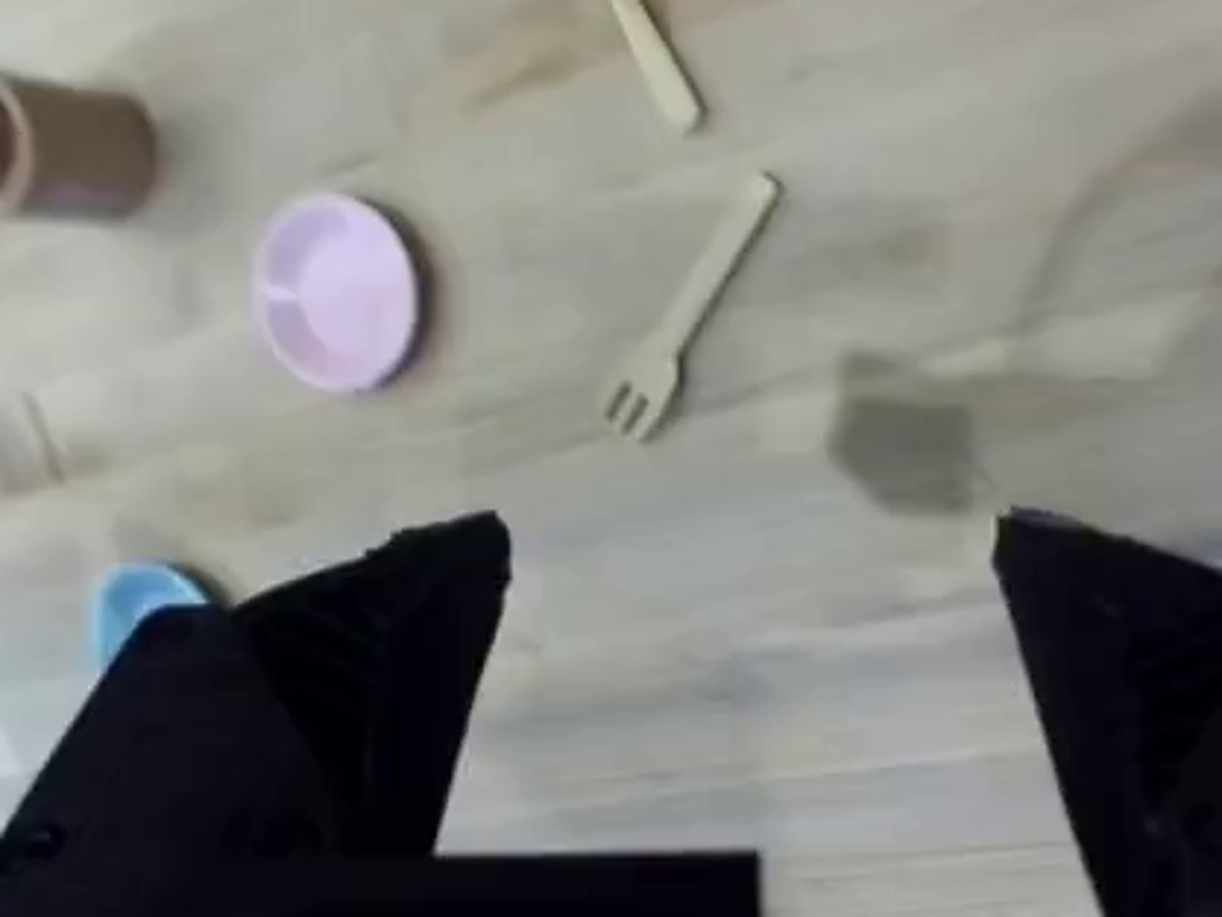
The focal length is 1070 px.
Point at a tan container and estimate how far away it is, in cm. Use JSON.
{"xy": [45, 147], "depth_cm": 42.6}
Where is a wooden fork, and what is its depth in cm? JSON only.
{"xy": [690, 306], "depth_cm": 40.1}
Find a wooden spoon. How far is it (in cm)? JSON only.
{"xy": [643, 33], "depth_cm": 38.8}
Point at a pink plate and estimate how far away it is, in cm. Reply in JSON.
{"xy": [335, 294], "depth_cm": 44.7}
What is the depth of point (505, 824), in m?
0.469
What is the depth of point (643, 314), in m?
0.411
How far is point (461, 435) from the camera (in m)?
0.444
